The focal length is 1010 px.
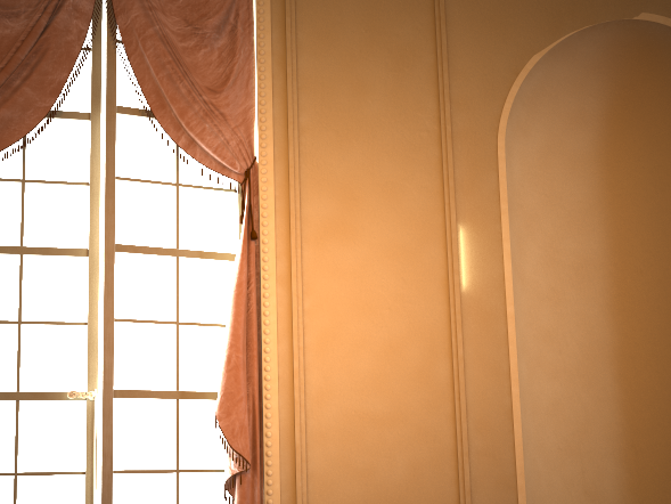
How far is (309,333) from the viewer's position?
13.8 feet

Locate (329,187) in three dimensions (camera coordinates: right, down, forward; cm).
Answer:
(-3, -27, 436)

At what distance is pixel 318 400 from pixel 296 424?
136 millimetres

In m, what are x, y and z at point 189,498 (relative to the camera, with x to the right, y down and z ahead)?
(-0.61, 1.03, 4.16)

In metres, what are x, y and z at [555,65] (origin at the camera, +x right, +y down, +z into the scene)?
(0.95, -0.80, 4.47)

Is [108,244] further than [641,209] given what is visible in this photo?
No

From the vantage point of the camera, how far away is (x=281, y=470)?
4.06m

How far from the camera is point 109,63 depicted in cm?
445

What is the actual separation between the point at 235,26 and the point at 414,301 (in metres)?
1.46

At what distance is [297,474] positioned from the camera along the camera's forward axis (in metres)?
4.04

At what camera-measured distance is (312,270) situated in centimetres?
427

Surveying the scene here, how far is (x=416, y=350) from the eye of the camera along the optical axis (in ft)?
13.7

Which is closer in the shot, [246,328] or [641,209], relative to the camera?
[246,328]

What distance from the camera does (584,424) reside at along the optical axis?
4.33 metres

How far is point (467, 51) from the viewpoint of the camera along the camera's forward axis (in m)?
4.45

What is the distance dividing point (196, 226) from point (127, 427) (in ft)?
3.08

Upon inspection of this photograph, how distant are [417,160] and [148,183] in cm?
117

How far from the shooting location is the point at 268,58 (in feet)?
14.7

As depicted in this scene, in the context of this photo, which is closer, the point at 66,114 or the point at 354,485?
the point at 354,485

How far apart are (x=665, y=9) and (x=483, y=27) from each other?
74 cm

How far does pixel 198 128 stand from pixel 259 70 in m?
0.39
